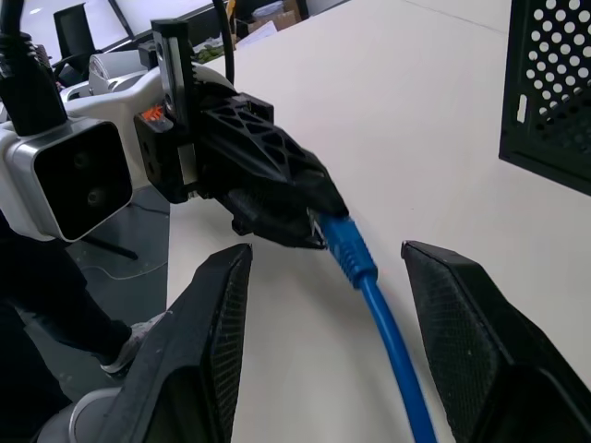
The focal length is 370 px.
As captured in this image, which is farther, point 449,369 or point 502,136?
point 502,136

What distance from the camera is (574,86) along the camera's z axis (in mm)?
169

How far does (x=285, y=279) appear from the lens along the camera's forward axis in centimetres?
23.7

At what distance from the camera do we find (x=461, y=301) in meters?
0.069

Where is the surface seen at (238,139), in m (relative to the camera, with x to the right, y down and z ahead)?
(-0.020, -0.032, 0.141)

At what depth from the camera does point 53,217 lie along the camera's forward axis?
0.134 meters

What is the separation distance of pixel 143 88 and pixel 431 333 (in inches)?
6.08

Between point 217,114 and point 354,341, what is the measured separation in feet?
0.432

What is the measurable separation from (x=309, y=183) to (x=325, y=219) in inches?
0.53

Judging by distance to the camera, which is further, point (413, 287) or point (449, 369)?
point (413, 287)

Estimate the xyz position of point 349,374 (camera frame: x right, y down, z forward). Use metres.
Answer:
(0.029, 0.076, 0.182)

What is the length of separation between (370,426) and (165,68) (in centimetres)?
17.5

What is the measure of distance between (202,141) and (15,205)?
0.241 feet

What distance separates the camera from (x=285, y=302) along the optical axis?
0.225 metres

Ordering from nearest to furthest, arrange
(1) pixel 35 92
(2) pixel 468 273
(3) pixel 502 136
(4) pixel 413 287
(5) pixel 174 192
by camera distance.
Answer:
(2) pixel 468 273 → (4) pixel 413 287 → (1) pixel 35 92 → (5) pixel 174 192 → (3) pixel 502 136

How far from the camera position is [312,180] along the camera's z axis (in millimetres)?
126

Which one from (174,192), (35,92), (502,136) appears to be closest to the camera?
(35,92)

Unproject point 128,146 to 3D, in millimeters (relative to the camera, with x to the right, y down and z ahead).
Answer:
(-76, -35, 169)

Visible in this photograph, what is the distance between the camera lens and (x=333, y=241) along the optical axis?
12.1 cm

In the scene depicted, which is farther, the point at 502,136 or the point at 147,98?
the point at 502,136

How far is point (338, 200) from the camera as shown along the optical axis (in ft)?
0.401

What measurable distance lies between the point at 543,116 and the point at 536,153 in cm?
2.8

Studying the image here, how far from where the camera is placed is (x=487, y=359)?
0.061 metres
